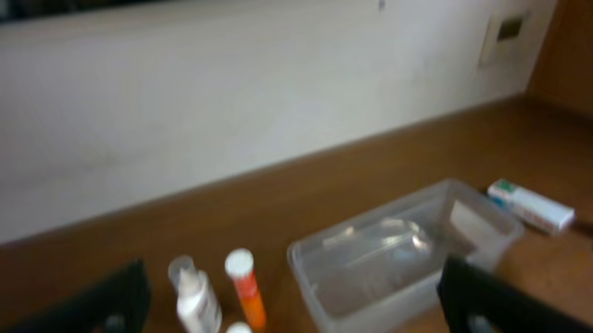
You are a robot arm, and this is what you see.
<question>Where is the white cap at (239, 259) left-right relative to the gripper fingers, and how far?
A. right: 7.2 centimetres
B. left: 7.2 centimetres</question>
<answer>B</answer>
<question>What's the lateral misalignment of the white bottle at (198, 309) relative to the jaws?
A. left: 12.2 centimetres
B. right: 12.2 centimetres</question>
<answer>A</answer>
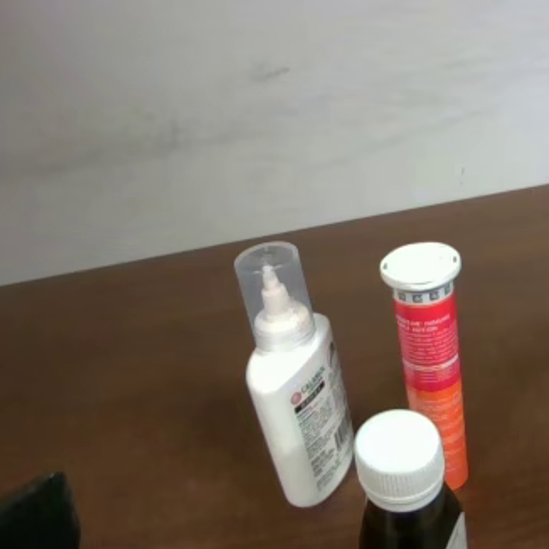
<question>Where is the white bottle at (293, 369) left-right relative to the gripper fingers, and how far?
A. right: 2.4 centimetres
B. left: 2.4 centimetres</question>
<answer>B</answer>
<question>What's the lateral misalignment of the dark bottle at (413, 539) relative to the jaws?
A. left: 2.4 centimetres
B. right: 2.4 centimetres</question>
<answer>B</answer>
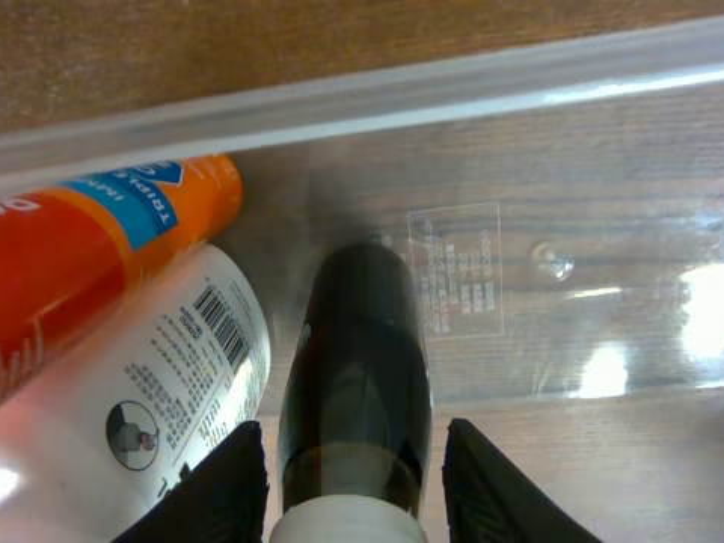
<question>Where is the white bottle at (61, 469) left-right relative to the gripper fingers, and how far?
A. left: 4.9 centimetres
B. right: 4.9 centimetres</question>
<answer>A</answer>
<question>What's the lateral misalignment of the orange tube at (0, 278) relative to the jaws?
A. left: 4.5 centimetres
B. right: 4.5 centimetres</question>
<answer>A</answer>
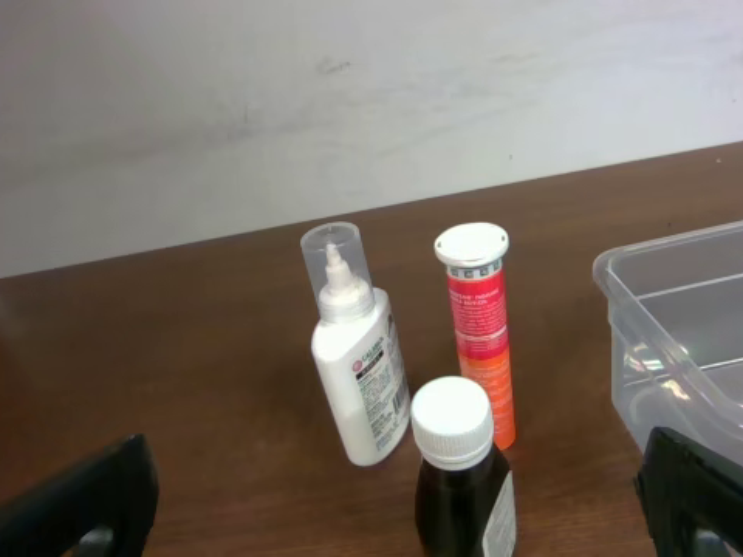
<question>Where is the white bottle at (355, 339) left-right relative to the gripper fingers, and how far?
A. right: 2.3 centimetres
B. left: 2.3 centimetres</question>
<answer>B</answer>
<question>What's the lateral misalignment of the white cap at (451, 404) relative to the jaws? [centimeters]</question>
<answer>Right: 1.8 centimetres.</answer>
